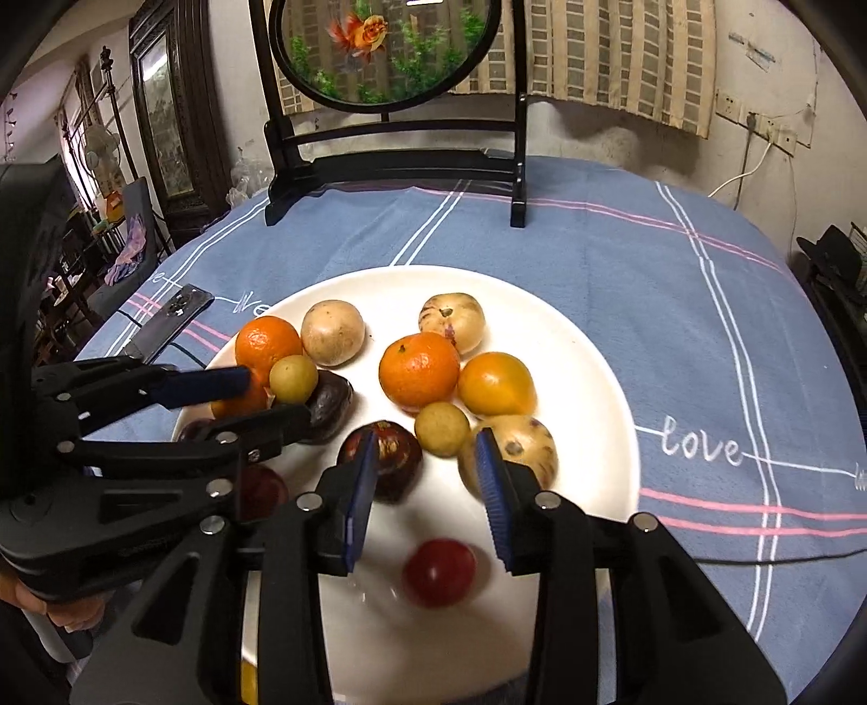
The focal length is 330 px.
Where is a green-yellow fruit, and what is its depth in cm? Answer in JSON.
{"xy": [293, 378], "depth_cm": 15.8}
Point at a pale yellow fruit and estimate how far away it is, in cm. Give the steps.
Location: (455, 316)
Opposite edges: (426, 302), (483, 334)
Size in the image = √((483 - 426)² + (334 - 302)²) = 65 px
Real size ≈ 3.9 cm
Distance from the camera = focal length · real size / size in the image = 330 · 3.9 / 65 = 19.8 cm
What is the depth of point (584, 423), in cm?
15.7
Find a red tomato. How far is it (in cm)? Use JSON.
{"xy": [440, 571], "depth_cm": 10.6}
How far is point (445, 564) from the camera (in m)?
0.107
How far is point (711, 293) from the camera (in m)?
0.225
